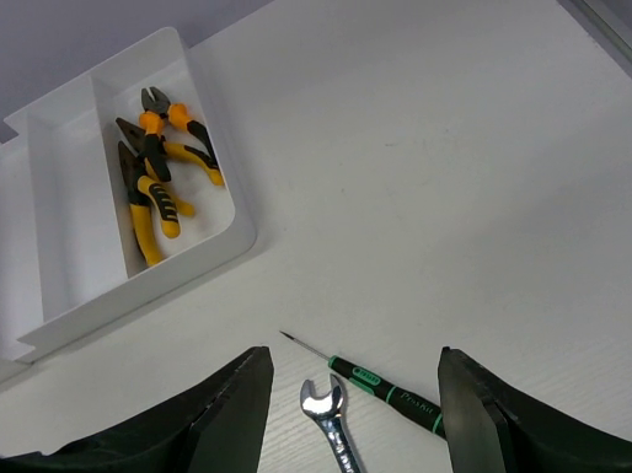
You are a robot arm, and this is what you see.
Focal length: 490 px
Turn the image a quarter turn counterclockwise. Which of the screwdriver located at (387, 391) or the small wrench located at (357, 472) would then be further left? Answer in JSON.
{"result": "the screwdriver"}

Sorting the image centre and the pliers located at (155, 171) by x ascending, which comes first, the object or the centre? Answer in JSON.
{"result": "the object"}

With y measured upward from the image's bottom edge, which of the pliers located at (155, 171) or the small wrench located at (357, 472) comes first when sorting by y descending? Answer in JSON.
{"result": "the pliers"}

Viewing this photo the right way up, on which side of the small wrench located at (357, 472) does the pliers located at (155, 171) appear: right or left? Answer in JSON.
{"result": "left"}

